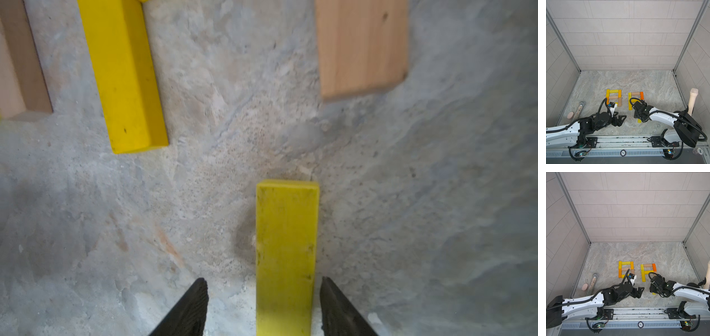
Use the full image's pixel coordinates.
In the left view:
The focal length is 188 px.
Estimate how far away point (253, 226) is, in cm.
11.1
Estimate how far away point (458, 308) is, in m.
0.09
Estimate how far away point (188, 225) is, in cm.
12.5
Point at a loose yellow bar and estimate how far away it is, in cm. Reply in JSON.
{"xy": [287, 247], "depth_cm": 8.9}
